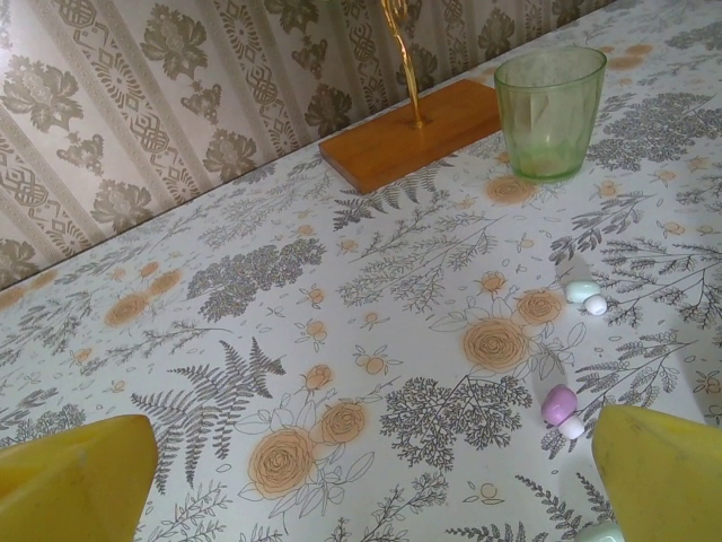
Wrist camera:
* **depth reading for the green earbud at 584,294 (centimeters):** 27
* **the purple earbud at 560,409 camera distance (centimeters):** 22
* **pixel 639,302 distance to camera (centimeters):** 27
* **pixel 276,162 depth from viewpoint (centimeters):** 56
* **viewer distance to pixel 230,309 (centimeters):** 37
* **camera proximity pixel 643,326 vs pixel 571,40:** pixel 643,326
